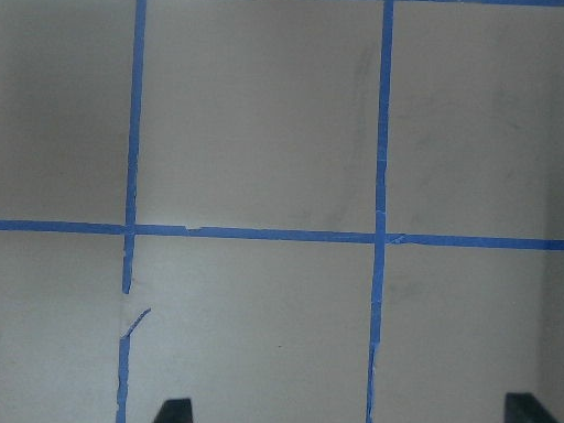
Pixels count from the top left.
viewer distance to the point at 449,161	49.1 centimetres
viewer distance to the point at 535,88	48.6 centimetres
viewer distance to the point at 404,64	49.5 centimetres
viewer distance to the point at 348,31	49.9 centimetres
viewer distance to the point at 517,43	48.8 centimetres
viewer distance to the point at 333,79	49.9 centimetres
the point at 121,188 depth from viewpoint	51.2 centimetres
